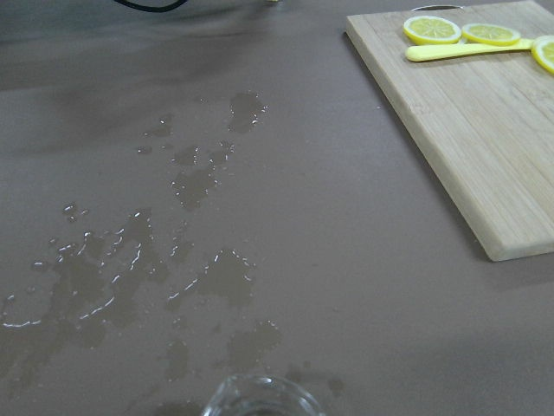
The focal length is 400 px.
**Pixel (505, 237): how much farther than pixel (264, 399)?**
by 4 centimetres

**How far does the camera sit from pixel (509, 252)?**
Pixel (509, 252) sits about 25 centimetres away.

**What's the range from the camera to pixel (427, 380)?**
Approximately 21 centimetres.

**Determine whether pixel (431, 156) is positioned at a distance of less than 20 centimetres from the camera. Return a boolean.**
False

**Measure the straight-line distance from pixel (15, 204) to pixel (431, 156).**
I get 31 centimetres.

